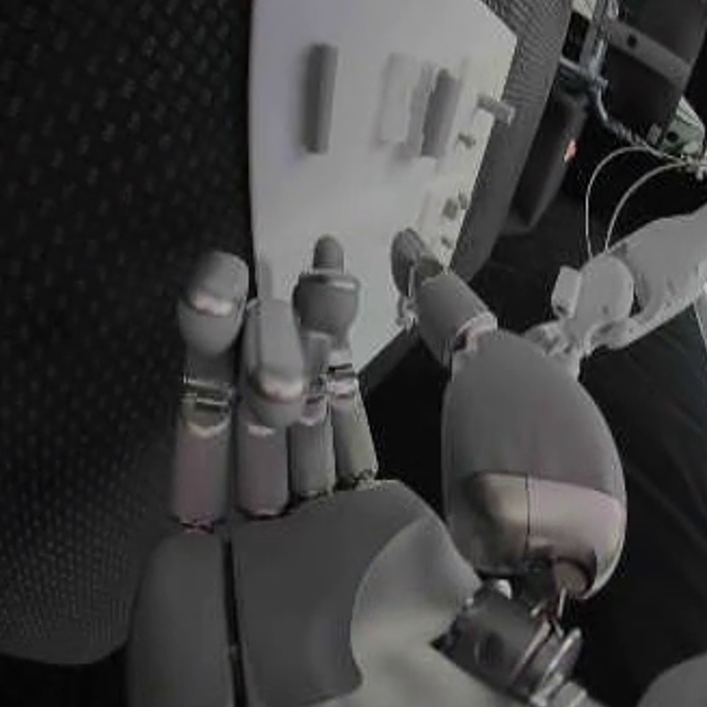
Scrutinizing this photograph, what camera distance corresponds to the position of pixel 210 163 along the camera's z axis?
0.128 m

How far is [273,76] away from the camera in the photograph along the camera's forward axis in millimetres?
119

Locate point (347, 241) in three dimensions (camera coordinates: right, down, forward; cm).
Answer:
(-0.6, -7.6, 24.0)

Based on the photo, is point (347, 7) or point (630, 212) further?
point (630, 212)

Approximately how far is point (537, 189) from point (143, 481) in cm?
186.4

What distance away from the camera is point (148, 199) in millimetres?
113

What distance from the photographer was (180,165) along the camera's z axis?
0.116m

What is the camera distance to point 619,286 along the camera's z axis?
273 mm

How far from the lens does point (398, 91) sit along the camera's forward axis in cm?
18.5

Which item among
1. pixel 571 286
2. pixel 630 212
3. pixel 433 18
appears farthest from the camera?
pixel 630 212

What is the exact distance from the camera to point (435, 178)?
295 millimetres

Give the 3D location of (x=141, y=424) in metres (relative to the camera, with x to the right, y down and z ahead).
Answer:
(-0.147, 0.043, 0.173)

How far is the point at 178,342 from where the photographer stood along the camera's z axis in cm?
17.0

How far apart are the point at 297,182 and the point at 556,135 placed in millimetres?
1651

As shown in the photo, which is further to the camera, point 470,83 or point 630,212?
point 630,212

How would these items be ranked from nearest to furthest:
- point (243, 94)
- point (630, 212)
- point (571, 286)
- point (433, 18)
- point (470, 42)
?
point (243, 94)
point (433, 18)
point (470, 42)
point (571, 286)
point (630, 212)

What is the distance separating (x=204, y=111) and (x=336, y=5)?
87 mm

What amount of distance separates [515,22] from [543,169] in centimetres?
141.2

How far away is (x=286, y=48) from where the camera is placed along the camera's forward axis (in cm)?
11.4

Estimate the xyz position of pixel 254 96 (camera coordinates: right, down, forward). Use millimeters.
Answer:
(-52, -101, 118)

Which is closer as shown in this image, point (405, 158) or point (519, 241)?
point (405, 158)

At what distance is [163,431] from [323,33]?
0.774 ft

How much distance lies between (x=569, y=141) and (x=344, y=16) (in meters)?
1.762
